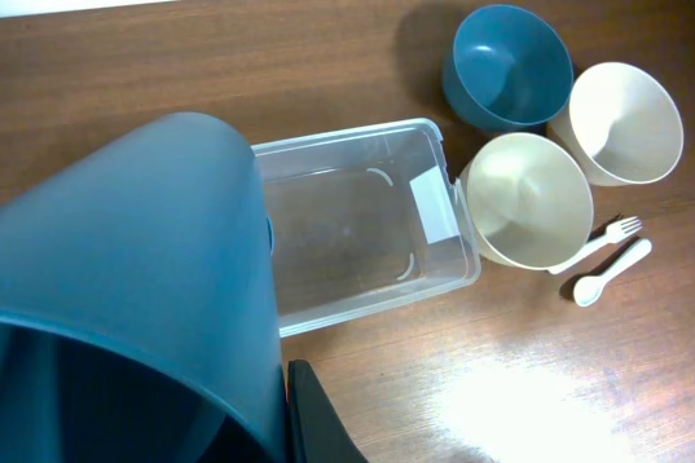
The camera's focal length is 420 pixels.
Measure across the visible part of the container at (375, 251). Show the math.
Actual size ~ 18.8 cm
Edge pixels: (351, 130), (381, 310)
Apparent size = sqrt((381 - 351)**2 + (310 - 130)**2) = 182 px
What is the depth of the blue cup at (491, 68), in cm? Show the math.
Actual size ~ 17.1 cm
Edge pixels: (444, 68), (572, 68)
Apparent size = 572 - 444 = 128 px
Distance from the camera = focal length * actual size / apparent size = 420 * 17.1 / 128 = 56.1 cm
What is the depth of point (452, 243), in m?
0.46
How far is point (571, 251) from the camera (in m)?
0.49
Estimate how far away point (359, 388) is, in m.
0.49
